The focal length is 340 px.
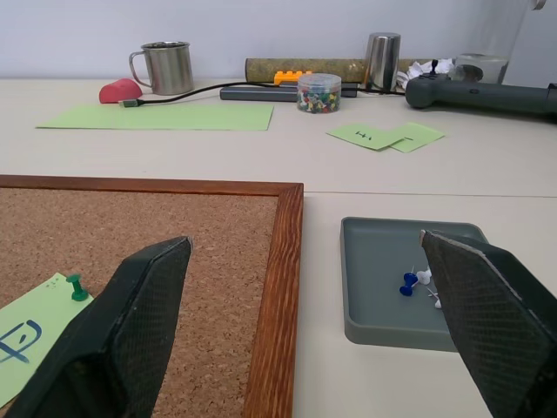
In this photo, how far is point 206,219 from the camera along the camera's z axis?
23.4cm

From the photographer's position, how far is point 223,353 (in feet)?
0.485

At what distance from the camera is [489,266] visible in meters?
0.071

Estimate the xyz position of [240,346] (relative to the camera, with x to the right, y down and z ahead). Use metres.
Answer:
(-0.015, 0.060, 0.151)

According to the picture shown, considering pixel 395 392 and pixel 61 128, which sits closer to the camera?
pixel 395 392

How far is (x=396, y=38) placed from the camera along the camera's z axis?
20.01 inches

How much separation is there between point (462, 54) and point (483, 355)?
2.188ft

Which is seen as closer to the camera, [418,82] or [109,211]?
[109,211]

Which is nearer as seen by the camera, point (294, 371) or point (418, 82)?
point (294, 371)

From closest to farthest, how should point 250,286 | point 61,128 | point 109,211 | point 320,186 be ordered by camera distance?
point 250,286, point 109,211, point 320,186, point 61,128

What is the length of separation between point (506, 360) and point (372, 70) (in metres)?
0.551

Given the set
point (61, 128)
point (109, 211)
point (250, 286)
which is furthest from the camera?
point (61, 128)

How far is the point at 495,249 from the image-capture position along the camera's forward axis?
7.5 centimetres

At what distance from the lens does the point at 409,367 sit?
15.7 cm

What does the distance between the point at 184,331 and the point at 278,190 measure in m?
0.132

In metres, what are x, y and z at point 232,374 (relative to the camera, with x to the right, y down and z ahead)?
(-0.017, 0.067, 0.140)

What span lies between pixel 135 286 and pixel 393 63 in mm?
564

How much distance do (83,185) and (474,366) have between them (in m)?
0.286

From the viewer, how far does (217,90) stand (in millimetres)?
573

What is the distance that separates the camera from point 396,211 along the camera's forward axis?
263 millimetres

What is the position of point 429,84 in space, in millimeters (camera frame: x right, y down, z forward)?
(205, -167, 451)

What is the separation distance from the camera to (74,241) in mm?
216

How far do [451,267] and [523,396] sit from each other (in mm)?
31
